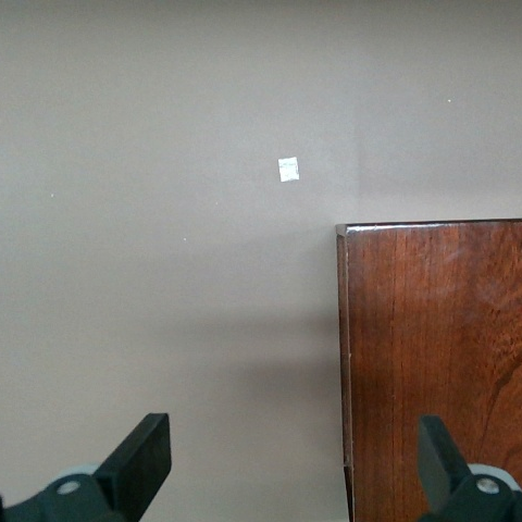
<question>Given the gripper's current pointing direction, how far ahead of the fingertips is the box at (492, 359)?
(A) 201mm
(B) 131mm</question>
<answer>(A) 201mm</answer>
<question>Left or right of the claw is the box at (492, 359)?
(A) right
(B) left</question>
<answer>(A) right</answer>
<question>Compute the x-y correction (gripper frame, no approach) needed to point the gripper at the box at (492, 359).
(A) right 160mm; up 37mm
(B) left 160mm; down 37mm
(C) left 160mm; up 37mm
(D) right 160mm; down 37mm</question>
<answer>(D) right 160mm; down 37mm</answer>
